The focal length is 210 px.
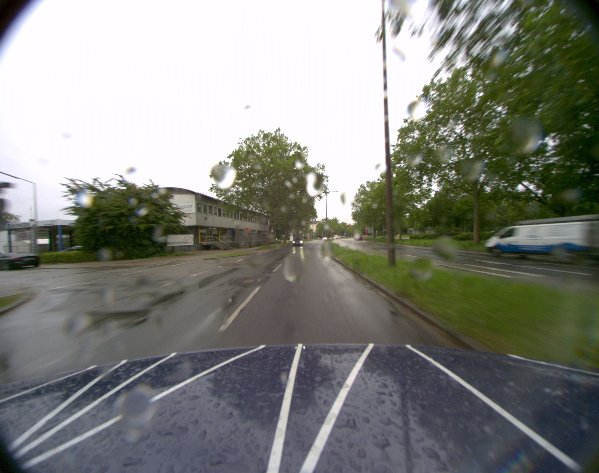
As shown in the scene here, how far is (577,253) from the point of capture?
9339 mm

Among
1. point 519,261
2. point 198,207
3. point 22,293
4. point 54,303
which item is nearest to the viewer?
point 54,303

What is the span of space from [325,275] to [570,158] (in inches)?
747

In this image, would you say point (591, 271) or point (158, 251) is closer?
point (591, 271)

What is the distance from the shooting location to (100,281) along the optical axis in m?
9.12

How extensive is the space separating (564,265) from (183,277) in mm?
17726

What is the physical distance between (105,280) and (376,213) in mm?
44622

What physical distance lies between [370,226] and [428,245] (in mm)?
49550

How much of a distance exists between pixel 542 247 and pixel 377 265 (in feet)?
30.2

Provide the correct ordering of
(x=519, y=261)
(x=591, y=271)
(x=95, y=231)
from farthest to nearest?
1. (x=95, y=231)
2. (x=519, y=261)
3. (x=591, y=271)

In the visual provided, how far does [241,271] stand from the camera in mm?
10831

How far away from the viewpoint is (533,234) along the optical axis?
1144 cm

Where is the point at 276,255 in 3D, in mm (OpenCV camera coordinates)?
(-2337, 1575, 19984)

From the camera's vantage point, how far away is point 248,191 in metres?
25.8

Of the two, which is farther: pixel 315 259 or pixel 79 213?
pixel 79 213

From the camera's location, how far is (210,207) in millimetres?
35929

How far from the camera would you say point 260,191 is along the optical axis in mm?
31955

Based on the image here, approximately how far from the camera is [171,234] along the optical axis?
23.7m

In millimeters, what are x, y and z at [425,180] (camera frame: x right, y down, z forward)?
(12933, -6016, 21856)

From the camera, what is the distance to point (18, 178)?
20355 millimetres

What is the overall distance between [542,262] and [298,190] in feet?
84.2

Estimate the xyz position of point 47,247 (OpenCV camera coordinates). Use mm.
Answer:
(-44375, 1429, 36791)

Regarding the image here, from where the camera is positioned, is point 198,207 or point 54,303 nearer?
point 54,303
